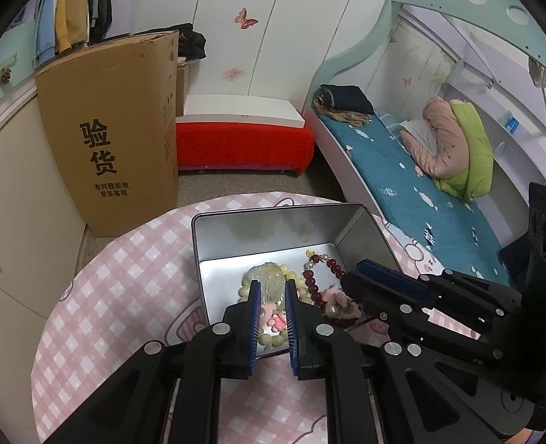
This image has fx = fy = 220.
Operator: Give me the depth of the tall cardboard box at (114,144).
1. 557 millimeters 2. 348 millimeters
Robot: 1
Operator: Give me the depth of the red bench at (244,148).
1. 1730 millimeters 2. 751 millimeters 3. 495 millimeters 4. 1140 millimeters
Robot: 4
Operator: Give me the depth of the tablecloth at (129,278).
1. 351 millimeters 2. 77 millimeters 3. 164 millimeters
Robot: 3
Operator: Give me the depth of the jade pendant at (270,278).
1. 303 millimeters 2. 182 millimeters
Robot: 2
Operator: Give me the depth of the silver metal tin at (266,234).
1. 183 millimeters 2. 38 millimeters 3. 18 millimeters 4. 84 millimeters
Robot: 1
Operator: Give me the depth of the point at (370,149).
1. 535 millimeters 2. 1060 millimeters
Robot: 2
